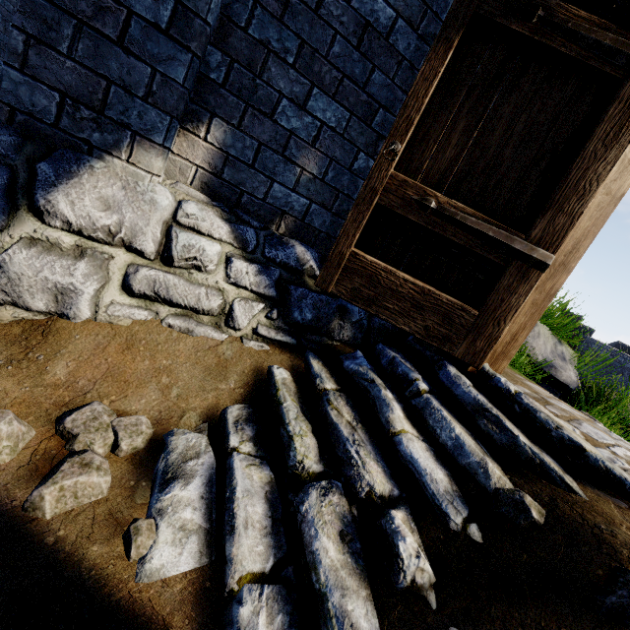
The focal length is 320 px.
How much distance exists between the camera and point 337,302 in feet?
8.74

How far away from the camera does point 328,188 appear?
8.96 feet

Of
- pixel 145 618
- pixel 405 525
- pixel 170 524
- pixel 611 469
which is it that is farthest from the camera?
pixel 611 469

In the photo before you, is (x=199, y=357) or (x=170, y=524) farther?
(x=199, y=357)

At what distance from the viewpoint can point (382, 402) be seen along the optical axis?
6.91 feet

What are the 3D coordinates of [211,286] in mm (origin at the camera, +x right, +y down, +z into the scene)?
(-727, -196, 2205)

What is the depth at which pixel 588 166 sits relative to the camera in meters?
1.94

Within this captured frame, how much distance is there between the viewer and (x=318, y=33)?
2283mm

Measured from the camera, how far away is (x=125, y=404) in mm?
1740

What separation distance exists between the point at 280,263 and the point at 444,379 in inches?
61.8

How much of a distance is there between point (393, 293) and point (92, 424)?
1.90 metres

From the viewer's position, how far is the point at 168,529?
1.30 metres

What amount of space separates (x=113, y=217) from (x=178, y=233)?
14.2 inches

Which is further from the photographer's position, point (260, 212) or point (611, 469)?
point (260, 212)

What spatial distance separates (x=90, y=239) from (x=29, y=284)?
39cm

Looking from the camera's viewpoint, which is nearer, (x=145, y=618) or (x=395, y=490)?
(x=145, y=618)

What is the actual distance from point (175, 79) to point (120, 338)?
1.60 meters

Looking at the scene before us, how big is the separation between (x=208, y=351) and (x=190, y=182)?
1.29 m

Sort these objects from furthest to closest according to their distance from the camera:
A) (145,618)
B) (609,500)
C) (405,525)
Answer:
(609,500) → (405,525) → (145,618)

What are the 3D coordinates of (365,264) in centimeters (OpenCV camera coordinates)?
(36, -36, 222)

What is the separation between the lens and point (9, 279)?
167cm

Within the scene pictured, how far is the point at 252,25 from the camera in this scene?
7.03 feet

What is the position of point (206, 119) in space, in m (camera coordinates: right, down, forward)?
(-0.78, -1.40, 2.26)
